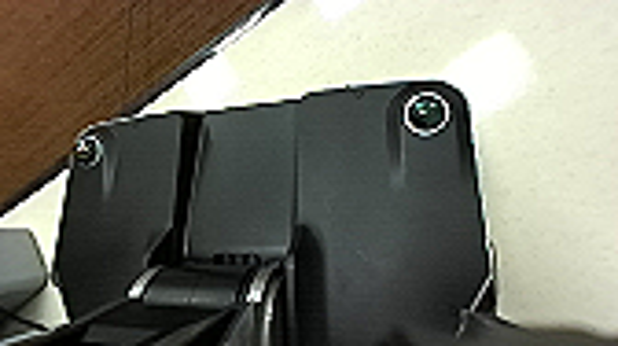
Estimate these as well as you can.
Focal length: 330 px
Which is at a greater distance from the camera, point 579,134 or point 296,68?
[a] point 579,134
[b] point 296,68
b

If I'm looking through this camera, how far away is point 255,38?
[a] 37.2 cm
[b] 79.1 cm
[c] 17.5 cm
b

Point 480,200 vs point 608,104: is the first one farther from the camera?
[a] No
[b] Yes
a

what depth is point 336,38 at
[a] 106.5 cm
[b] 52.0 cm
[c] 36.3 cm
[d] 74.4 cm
d

